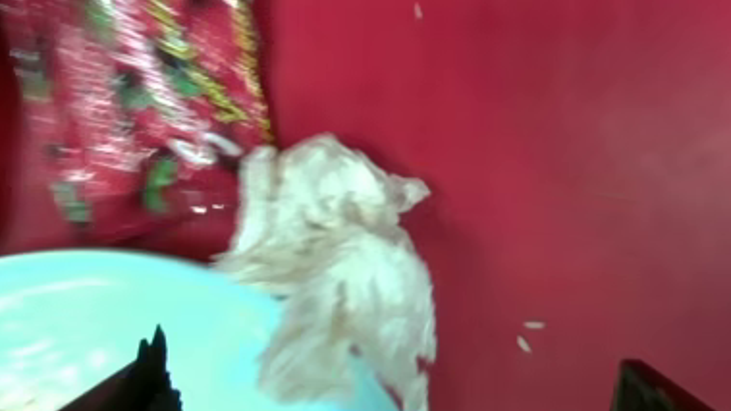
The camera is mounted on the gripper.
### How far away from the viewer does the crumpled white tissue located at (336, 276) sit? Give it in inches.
approx. 6.3 inches

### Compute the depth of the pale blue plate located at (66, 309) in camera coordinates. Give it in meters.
approx. 0.173 meters

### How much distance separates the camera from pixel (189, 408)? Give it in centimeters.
approx. 19.0 centimeters

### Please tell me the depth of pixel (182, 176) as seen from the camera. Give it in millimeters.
approx. 178 millimeters

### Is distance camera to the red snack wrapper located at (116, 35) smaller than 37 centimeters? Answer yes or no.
yes

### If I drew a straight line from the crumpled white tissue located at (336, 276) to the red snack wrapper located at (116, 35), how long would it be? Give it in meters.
approx. 0.084 meters

